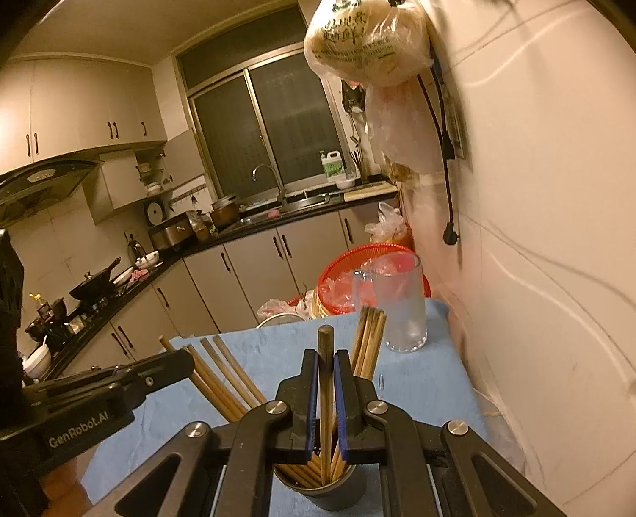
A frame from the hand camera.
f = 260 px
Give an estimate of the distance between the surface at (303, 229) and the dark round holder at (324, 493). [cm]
136.2 centimeters.

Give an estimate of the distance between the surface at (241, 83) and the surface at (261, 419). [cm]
229.7 centimeters.

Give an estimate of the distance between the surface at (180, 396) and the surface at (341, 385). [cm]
49.0 centimeters.

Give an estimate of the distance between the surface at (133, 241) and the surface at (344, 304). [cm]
182.3 centimeters.

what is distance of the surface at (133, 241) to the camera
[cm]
166.2 centimeters.

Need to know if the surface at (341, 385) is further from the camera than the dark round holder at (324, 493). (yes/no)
No.

